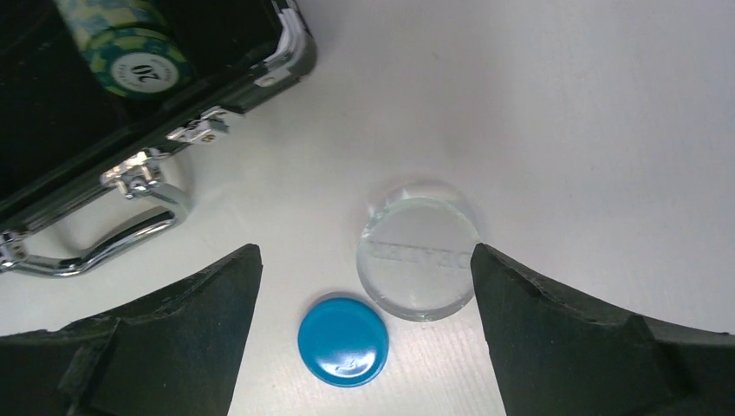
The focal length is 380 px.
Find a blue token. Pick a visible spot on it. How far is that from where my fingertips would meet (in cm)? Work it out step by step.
Where the fingertips would meet: pixel (366, 250), depth: about 14.9 cm
Blue token: pixel (343, 334), depth: about 20.1 cm
Forward = object depth - fingertip depth = 20.1 - 14.9 = 5.2 cm
Right of the fingertips: about -1.3 cm
Down from the fingertips: about 5.1 cm
Total distance = sqrt(forward^2 + right^2 + down^2) = sqrt(5.2^2 + (-1.3)^2 + 5.1^2) = 7.4 cm
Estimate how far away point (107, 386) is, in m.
0.060
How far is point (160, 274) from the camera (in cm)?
21.8
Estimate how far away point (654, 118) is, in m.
0.166
